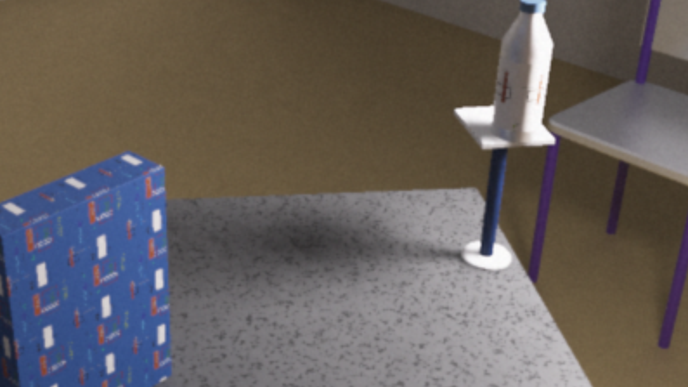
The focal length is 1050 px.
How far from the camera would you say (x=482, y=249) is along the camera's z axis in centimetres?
150.7

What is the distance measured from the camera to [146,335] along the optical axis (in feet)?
3.902

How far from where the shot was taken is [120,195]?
1.081 metres

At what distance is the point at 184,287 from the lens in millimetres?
1418

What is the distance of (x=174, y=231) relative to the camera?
5.068 ft

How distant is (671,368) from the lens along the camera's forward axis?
2508 millimetres

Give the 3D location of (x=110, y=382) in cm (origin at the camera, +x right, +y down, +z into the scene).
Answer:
(-26.2, 21.2, 116.7)

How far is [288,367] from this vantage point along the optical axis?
4.192 feet

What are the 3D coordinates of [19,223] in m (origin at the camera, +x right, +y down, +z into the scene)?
(-0.313, 0.029, 1.001)

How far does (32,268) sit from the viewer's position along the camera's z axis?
1.019 meters

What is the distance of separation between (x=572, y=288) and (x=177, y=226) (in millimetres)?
1503

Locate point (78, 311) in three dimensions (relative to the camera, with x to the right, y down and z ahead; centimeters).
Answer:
(-27.8, 12.4, 109.1)

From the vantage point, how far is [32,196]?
1.047m
